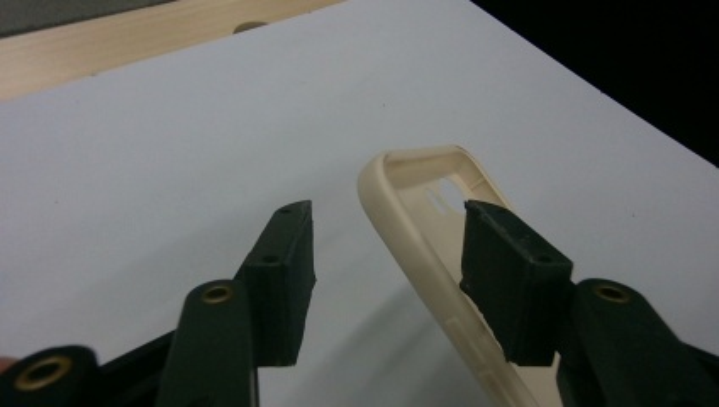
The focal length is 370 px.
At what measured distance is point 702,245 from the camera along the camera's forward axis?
294 mm

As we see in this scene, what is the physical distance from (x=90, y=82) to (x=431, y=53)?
29.2cm

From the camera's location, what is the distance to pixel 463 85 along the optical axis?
34.8 cm

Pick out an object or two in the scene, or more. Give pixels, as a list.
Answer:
- case (385, 180)

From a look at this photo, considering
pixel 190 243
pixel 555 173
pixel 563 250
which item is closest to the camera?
pixel 190 243

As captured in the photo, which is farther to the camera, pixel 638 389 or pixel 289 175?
pixel 289 175

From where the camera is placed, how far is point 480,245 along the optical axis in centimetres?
9.3

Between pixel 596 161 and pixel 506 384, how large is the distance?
306 mm

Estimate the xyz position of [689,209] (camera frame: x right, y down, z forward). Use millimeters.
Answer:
(285, 5, 314)

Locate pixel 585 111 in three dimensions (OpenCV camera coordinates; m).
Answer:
(0.226, -0.092, 0.363)

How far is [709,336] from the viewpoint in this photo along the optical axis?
248 millimetres

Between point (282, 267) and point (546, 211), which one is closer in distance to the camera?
point (282, 267)

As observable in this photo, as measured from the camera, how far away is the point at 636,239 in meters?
0.284

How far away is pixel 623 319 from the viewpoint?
6.1cm

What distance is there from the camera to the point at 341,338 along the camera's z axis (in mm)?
200

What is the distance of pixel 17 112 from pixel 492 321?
0.306 meters

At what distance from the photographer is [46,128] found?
0.235 meters

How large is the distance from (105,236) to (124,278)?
0.096ft
